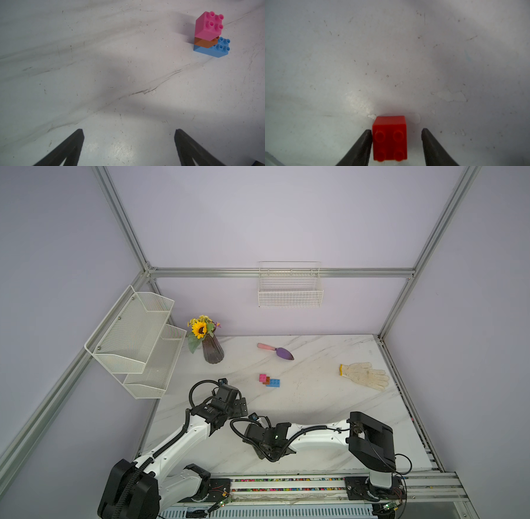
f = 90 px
From the tips of the fingers, how far forward along the approach axis is the pink brick at (208, 25) in centimetres? A rough figure will do.
Something like 10 cm.
sideways move needed to align with the pink brick at (208, 25) in centimetres? A rough figure will do.
Should be 12 cm to the right.
How far above or below the gripper's pointing line is the pink brick at (208, 25) in the wrist camera image in centimetres? A rough figure will do.
10 cm up in the wrist view.
